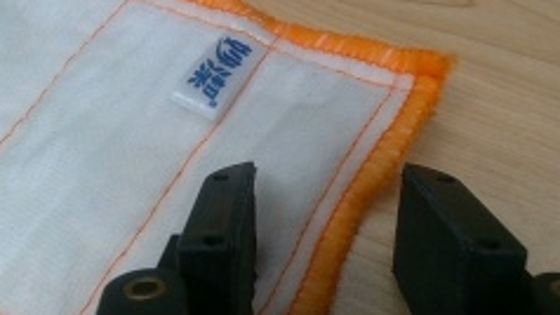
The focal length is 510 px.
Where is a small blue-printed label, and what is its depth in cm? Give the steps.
Pixel: (217, 76)
Opposite edges: (199, 60), (242, 88)
Span in the image = sqrt((242 - 199)**2 + (88 - 60)**2) = 51 px
Real span ~ 1.4 cm
Depth = focal length * real span / span in the image = 510 * 1.4 / 51 = 14.0 cm
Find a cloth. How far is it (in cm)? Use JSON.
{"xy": [102, 81], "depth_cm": 13.7}
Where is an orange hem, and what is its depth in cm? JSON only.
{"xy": [429, 64], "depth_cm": 13.1}
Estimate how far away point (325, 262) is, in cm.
11.3
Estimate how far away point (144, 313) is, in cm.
6.3
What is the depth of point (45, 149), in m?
0.13
